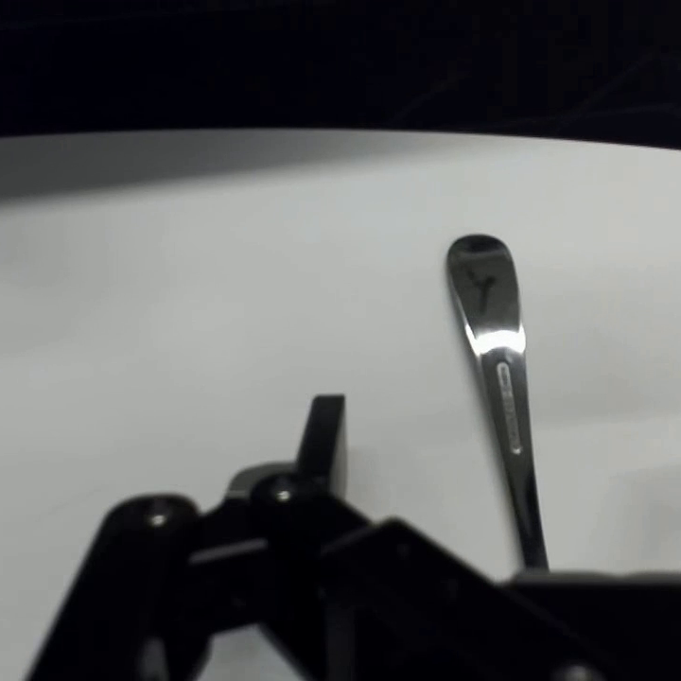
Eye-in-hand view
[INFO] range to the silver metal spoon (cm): 19.6
